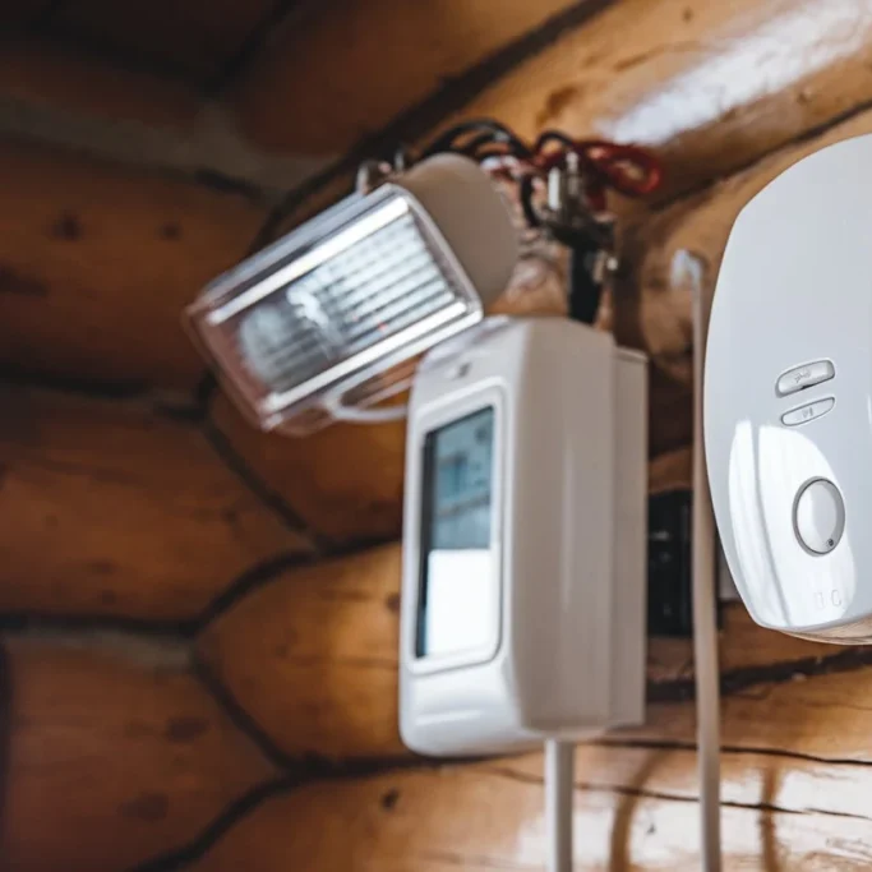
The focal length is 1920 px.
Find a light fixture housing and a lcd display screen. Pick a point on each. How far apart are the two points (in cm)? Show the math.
Light fixture housing: pixel (358, 295), depth ≈ 63.8 cm
Lcd display screen: pixel (458, 544), depth ≈ 61.7 cm
Difference in the image plane ≈ 8.9 cm
Depth difference = 63.8 - 61.7 = 2.1 cm
Straight-line distance = √(difference in the image plane² + depth difference²) = √(8.9² + 2.1²) = 9.1 cm
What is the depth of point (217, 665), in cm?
79.8
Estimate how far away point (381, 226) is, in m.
0.622
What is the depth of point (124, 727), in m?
0.772
